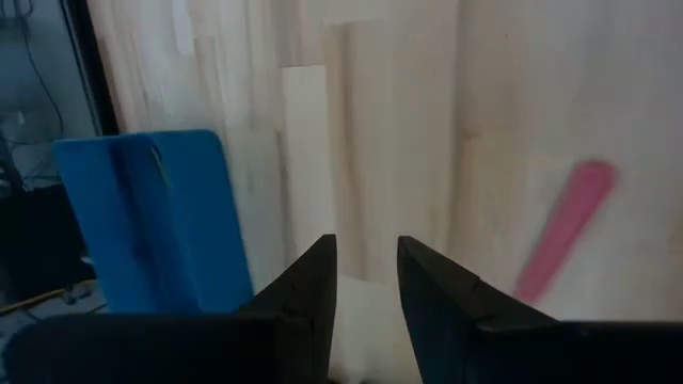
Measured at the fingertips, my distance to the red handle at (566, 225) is sixteen centimetres.
